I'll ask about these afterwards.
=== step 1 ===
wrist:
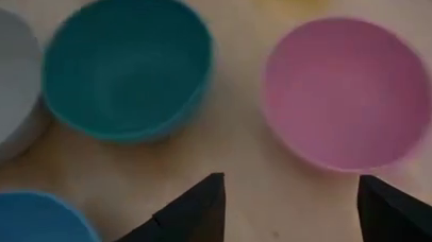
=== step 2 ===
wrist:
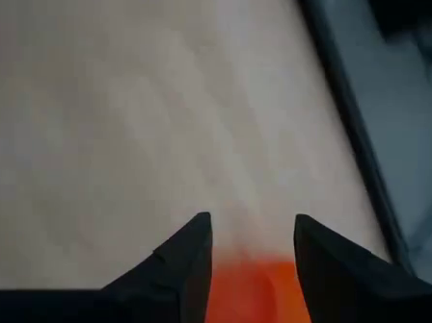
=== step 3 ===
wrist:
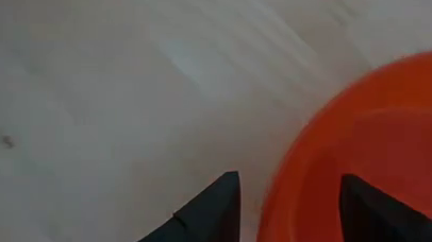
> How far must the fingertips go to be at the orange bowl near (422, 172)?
6.8 cm.
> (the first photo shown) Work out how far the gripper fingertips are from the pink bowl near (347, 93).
27.3 cm.
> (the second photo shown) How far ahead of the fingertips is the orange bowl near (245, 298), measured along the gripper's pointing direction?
14.8 cm.
